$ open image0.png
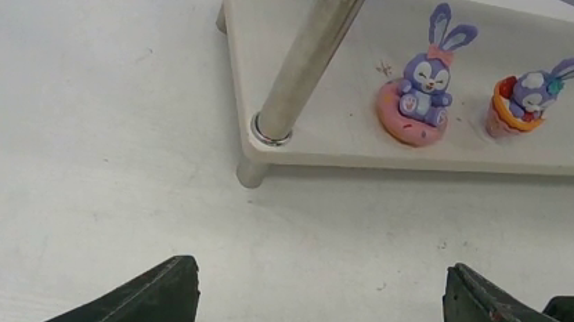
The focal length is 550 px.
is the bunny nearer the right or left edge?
right
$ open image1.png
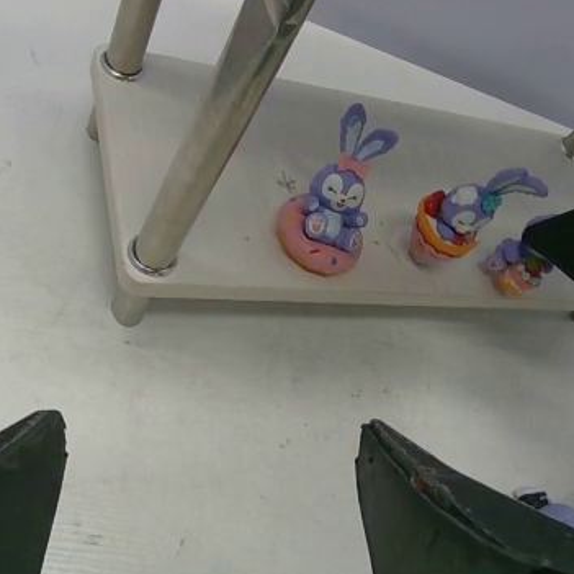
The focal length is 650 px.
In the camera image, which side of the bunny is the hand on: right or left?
left
